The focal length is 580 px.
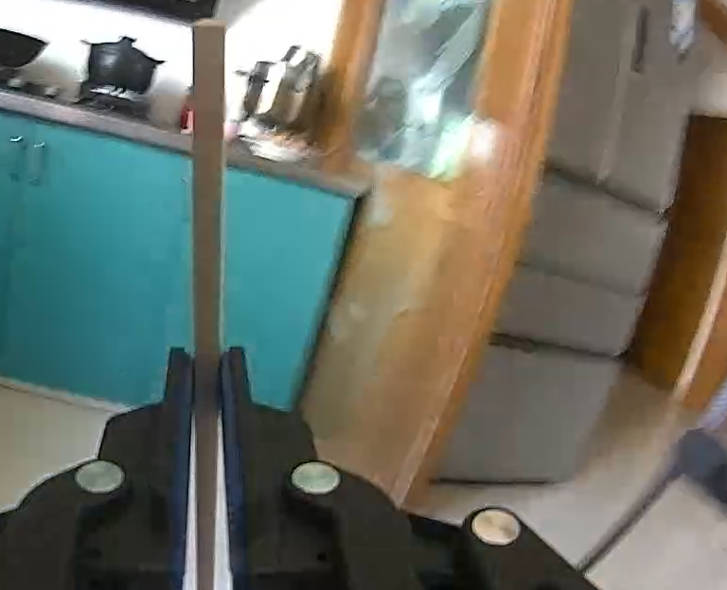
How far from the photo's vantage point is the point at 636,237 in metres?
1.760

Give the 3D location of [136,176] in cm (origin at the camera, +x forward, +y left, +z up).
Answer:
(130.5, 54.2, 28.6)

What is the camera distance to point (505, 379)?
1705 mm

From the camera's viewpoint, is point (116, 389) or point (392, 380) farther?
point (116, 389)

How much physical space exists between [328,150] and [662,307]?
3519 millimetres

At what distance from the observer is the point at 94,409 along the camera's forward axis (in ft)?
4.790

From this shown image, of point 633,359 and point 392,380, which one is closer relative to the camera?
point 392,380

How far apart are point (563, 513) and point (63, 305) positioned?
169.9 centimetres

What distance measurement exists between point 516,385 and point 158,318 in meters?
1.064

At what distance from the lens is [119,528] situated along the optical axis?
0.072 meters

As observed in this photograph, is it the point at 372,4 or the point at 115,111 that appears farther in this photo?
the point at 372,4

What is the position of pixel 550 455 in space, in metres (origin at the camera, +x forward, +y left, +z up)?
(1.924, -0.677, -0.560)

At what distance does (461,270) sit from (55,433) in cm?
103.3

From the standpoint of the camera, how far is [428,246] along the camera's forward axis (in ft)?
3.914

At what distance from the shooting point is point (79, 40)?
1485 mm

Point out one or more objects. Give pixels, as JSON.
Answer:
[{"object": "pale chopstick", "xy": [208, 216]}]

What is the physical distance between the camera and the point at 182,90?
1.661m

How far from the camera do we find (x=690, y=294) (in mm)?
3944
